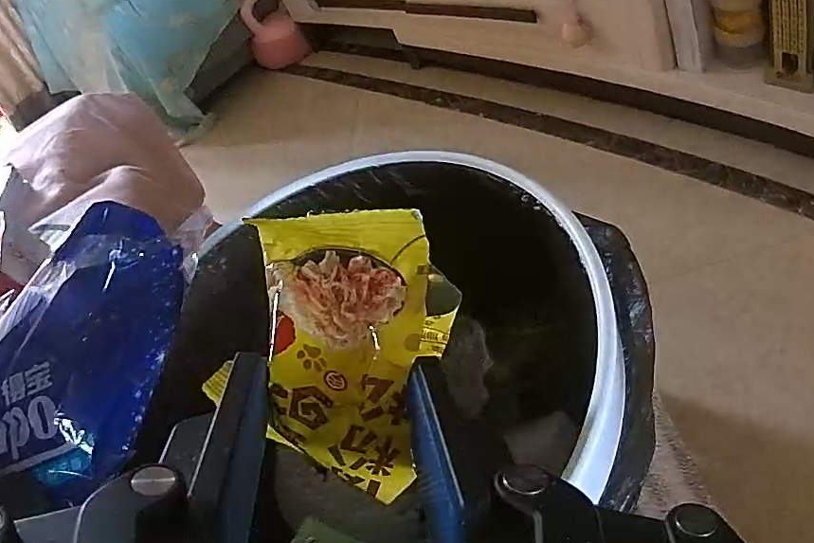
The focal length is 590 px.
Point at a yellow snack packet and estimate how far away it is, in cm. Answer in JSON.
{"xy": [348, 280], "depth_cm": 12.6}
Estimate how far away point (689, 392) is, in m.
0.565
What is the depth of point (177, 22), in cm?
151.7
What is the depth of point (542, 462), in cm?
24.1
